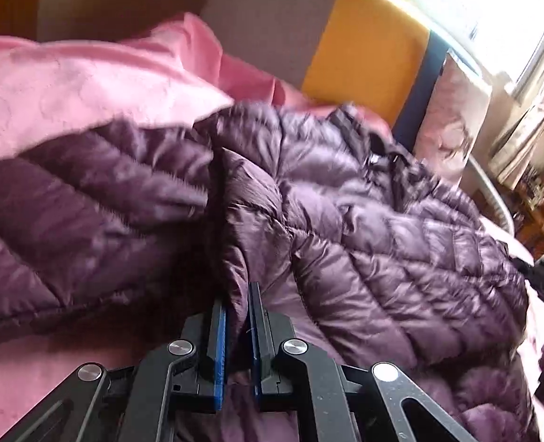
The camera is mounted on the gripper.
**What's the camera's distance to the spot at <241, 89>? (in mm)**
About 803 millimetres.

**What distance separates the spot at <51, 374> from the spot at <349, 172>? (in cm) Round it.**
Roughly 29 centimetres.

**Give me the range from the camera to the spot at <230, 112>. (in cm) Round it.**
I'd estimate 26 centimetres.

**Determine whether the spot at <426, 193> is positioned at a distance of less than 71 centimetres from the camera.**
yes

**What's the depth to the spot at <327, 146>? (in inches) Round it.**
11 inches.

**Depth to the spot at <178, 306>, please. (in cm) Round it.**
14 centimetres.

